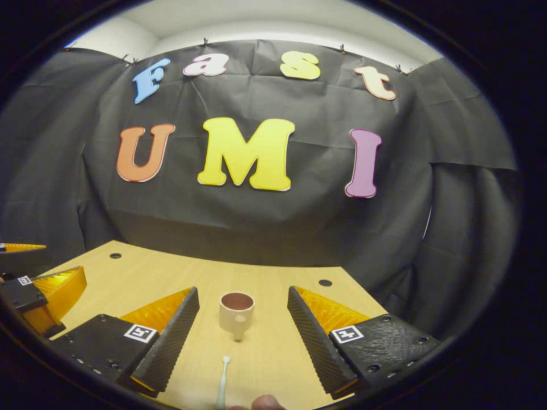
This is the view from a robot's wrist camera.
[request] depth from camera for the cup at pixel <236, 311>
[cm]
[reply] approximately 30.4 centimetres
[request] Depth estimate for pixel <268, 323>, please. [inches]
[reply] approximately 14.7 inches
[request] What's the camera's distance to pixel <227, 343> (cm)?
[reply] approximately 28.1 centimetres
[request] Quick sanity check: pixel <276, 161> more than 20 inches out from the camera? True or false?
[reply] true
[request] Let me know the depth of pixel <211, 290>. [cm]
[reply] approximately 48.1 centimetres
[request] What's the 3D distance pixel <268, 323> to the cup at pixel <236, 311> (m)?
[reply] approximately 0.139 metres
